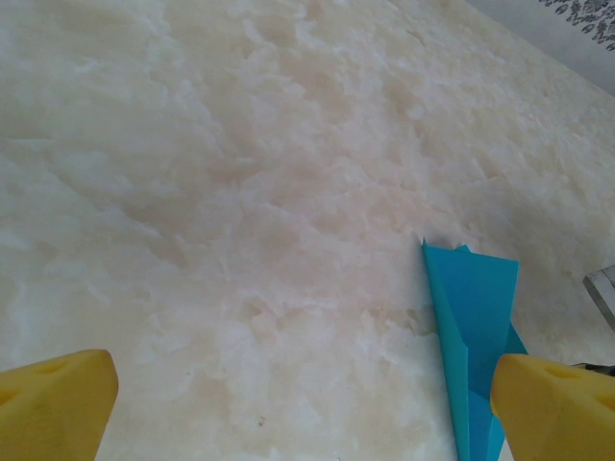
pixel x=533, y=318 depth (from camera) (metres): 0.364
range pixel x=378, y=318 to pixel x=181, y=144 (metres): 0.190
nearer the camera, pixel x=378, y=318 or pixel x=85, y=262: pixel x=85, y=262
line length pixel x=164, y=261 to pixel x=567, y=121 (metres): 0.559
farther from viewpoint pixel x=180, y=226 vs pixel x=567, y=121: pixel x=567, y=121
pixel x=181, y=144 camera range (metres): 0.258
